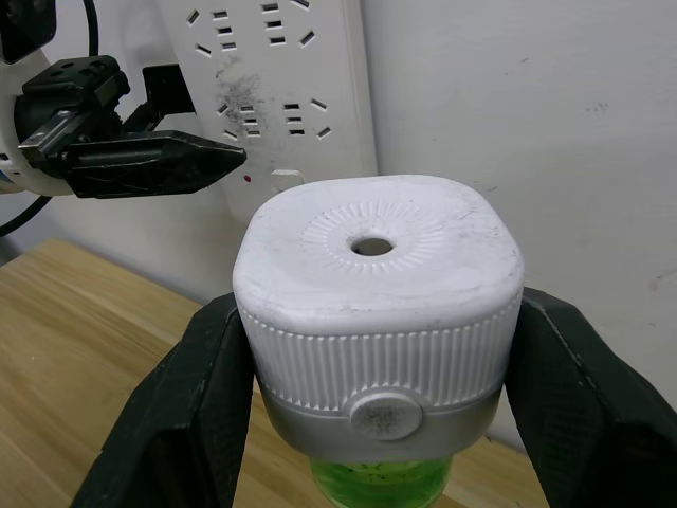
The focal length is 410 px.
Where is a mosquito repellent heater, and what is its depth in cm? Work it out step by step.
Position in the image: (376, 285)
Opposite edges: (249, 341), (512, 341)
Apparent size = 512 − 249 = 263 px
True size ≈ 4.9 cm
Depth = focal length × true size / apparent size = 410 × 4.9 / 263 = 7.6 cm
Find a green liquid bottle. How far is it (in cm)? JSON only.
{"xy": [381, 483], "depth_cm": 8.9}
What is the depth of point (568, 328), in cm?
7.1
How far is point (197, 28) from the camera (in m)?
0.188
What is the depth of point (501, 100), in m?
0.171
